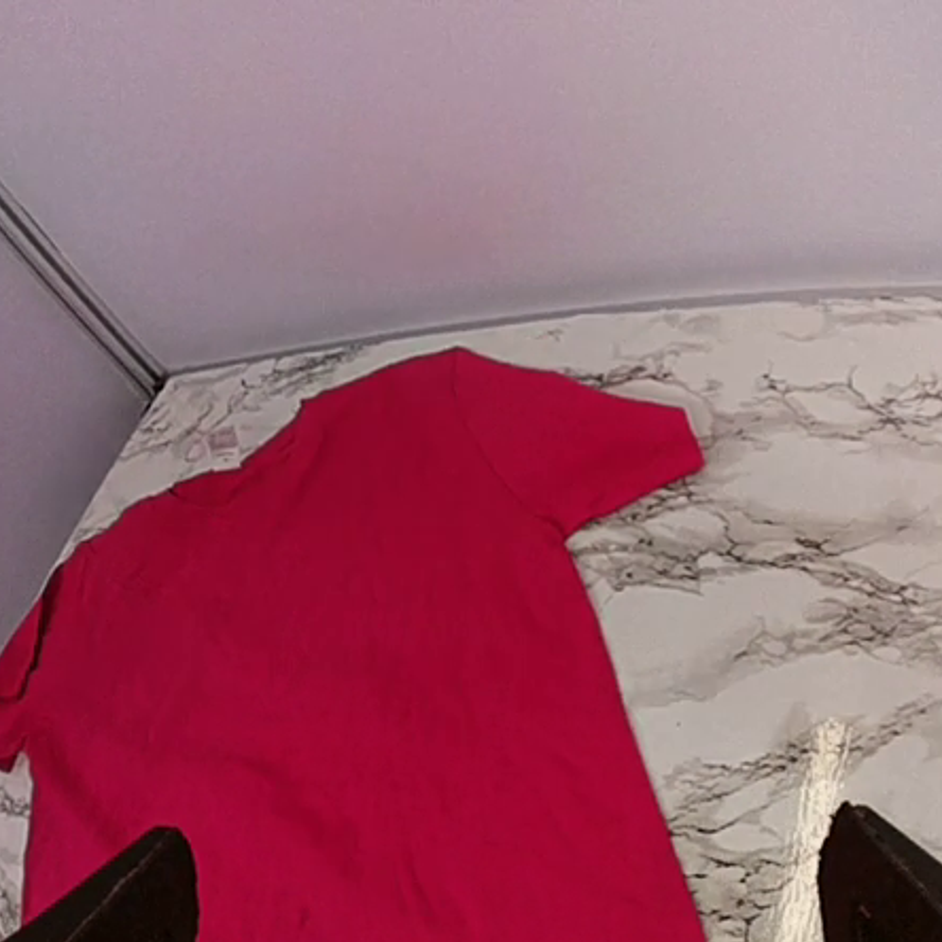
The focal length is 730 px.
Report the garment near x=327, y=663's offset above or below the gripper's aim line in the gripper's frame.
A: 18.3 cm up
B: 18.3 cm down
B
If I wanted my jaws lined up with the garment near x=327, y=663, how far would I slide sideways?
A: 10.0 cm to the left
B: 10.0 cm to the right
A
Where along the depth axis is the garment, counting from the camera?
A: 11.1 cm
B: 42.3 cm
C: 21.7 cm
B
